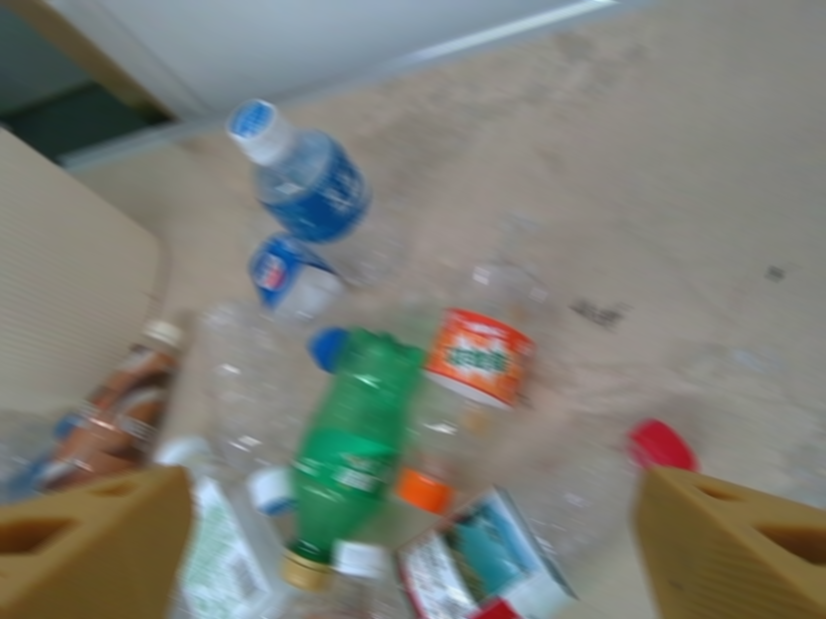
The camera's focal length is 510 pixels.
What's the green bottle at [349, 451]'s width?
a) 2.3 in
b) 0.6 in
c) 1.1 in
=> a
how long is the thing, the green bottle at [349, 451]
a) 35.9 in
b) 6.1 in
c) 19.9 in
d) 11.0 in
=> b
